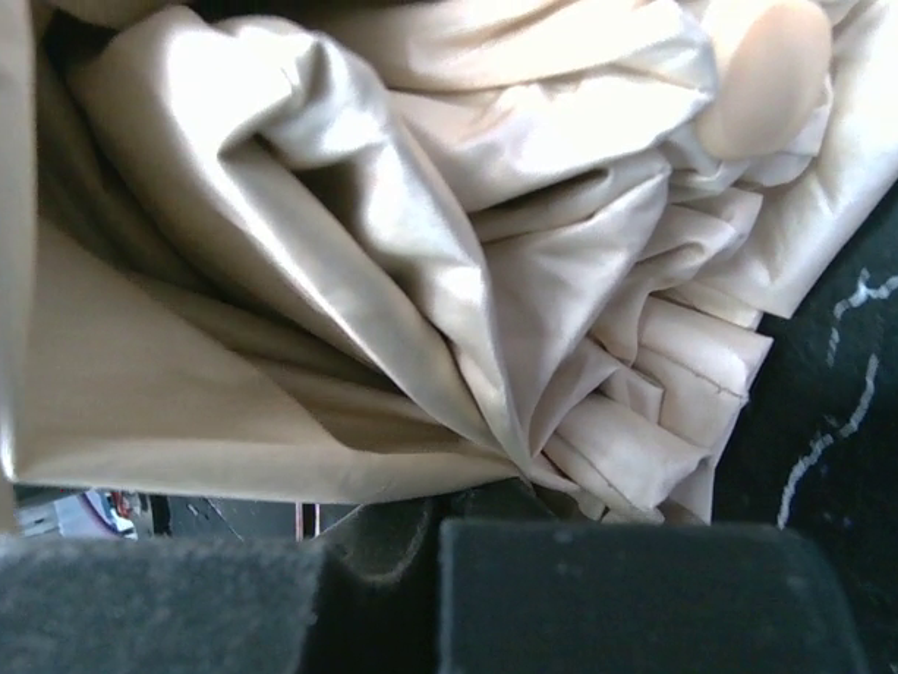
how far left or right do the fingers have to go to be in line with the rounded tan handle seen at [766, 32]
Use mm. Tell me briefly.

Roughly 40 millimeters to the right for the rounded tan handle seen at [766, 32].

